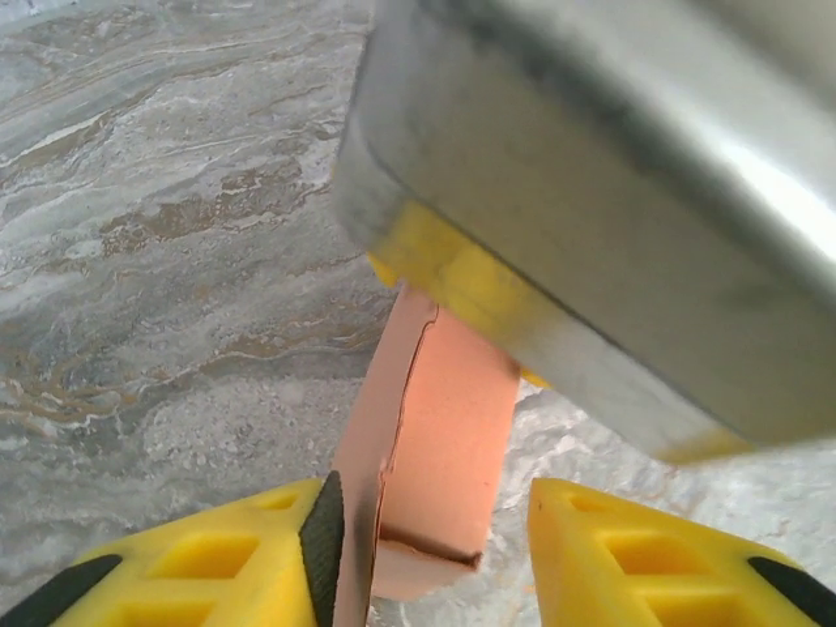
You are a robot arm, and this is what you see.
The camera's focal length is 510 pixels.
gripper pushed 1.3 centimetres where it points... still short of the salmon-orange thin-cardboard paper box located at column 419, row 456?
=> Yep
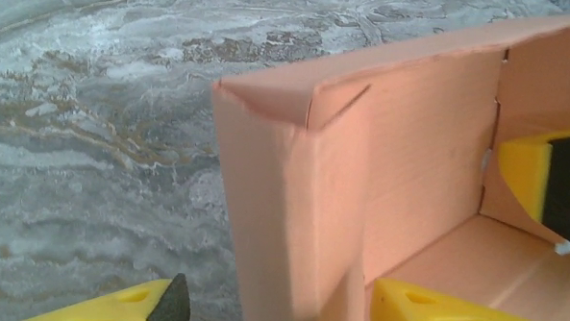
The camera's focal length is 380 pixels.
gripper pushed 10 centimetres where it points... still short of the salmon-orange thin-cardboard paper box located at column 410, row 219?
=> Nope
